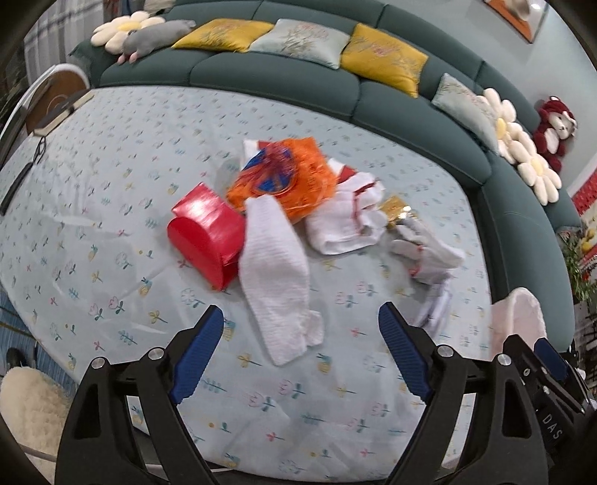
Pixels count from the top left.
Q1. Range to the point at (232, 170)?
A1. 29.6 cm

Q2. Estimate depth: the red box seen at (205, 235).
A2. 19.4 cm

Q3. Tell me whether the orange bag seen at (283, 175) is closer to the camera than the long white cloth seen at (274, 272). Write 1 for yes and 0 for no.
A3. 0

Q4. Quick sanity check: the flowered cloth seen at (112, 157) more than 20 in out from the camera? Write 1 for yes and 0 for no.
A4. 0

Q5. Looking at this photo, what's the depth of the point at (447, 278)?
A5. 23.6 cm

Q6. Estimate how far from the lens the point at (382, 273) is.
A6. 26.1 cm

